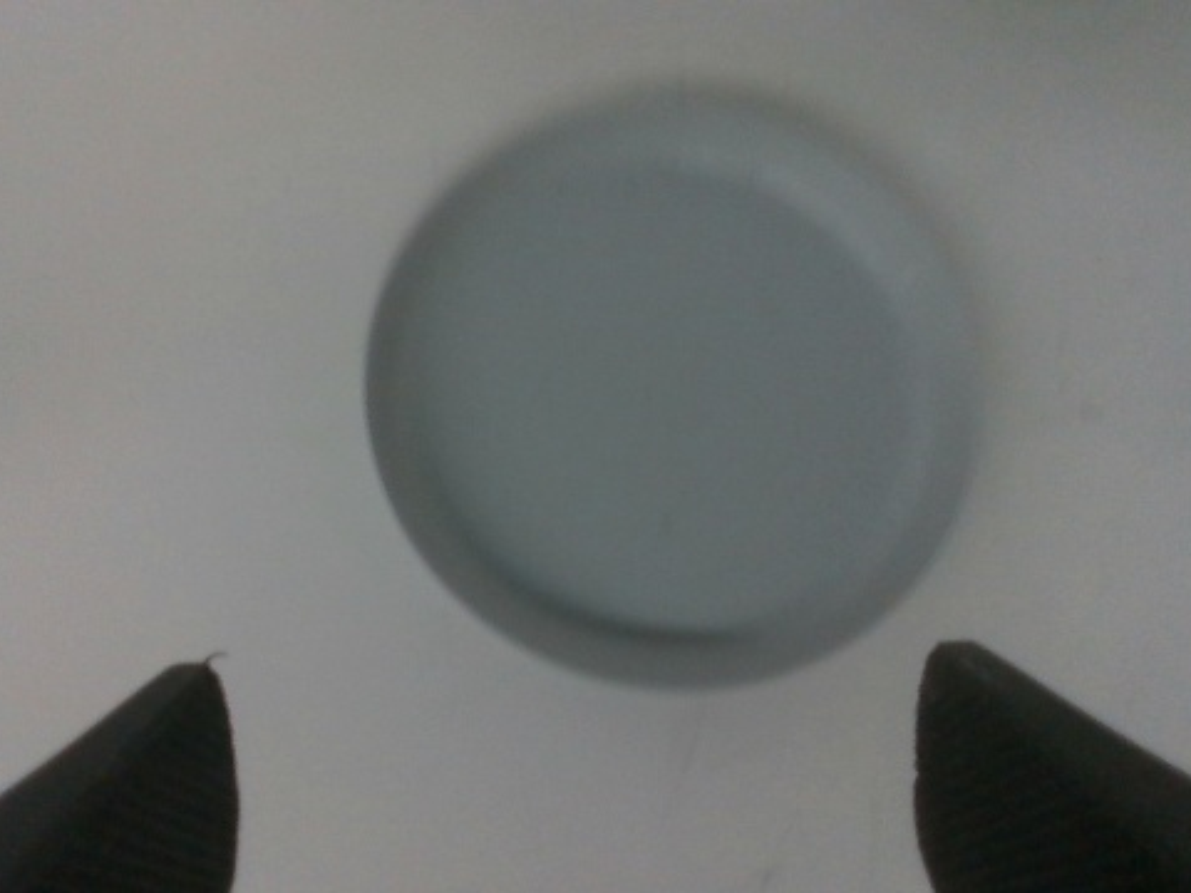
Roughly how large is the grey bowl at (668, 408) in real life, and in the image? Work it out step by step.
Real size ≈ 18.6 cm
Edges: (365, 386), (971, 386)
Apparent size = 971 - 365 = 606 px
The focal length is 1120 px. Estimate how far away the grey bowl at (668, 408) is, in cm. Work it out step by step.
Distance from the camera = focal length · real size / apparent size = 1120 · 18.6 / 606 = 34.4 cm
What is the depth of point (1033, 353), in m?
0.355
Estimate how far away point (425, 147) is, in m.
0.352
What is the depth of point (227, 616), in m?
0.328
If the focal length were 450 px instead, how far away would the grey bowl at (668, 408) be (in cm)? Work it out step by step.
Distance from the camera = focal length · real size / apparent size = 450 · 18.6 / 606 = 13.8 cm
